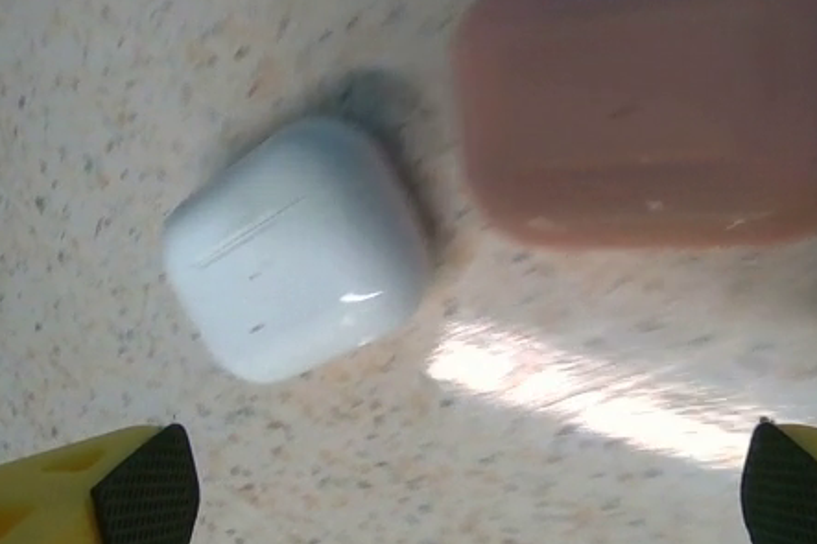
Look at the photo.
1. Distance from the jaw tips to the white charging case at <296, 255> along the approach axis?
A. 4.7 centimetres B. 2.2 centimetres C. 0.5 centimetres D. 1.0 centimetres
A
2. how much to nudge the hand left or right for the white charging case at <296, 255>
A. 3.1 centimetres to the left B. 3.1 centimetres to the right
A
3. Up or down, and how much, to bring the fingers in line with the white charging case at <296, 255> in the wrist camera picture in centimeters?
0.3 centimetres up
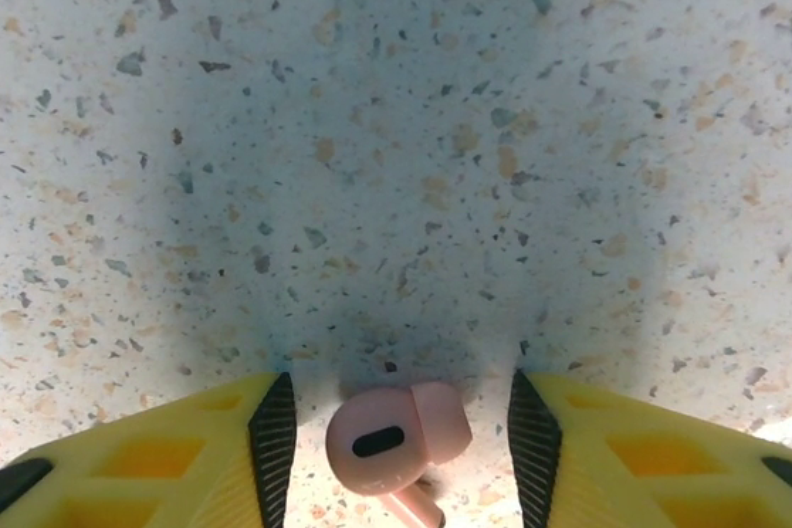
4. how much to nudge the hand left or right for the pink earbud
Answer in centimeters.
0.2 centimetres to the left
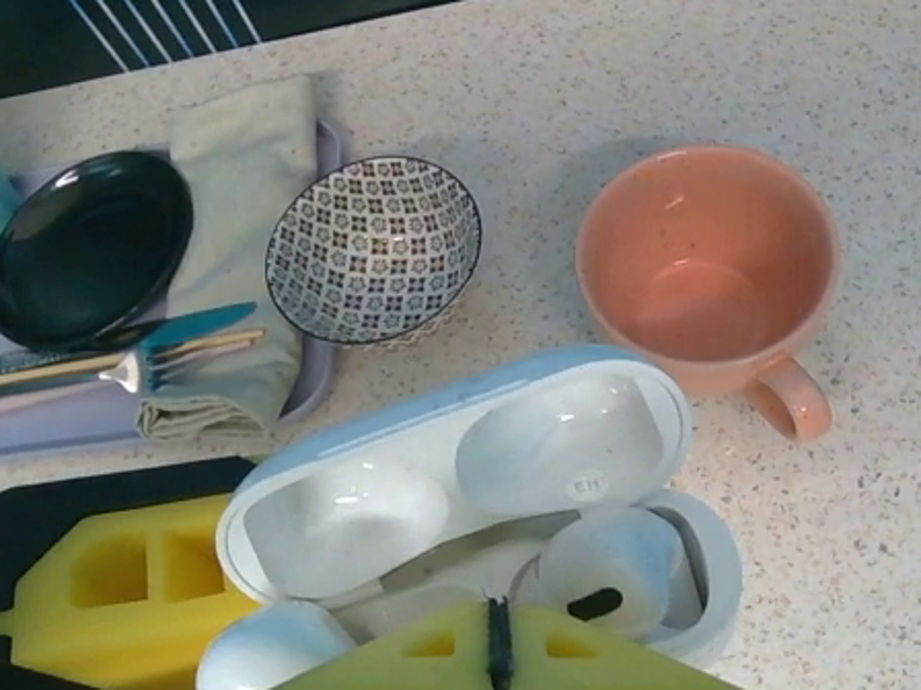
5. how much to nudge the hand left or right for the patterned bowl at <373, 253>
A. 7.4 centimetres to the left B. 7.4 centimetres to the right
A
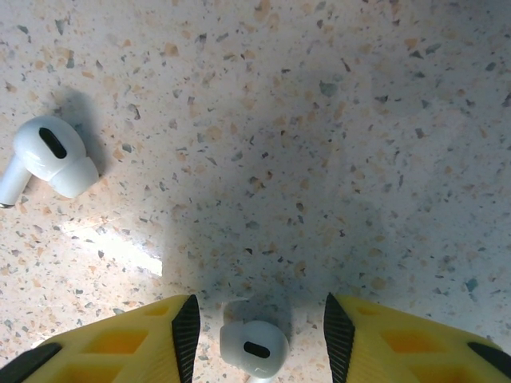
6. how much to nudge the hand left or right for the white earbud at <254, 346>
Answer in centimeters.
0.2 centimetres to the left
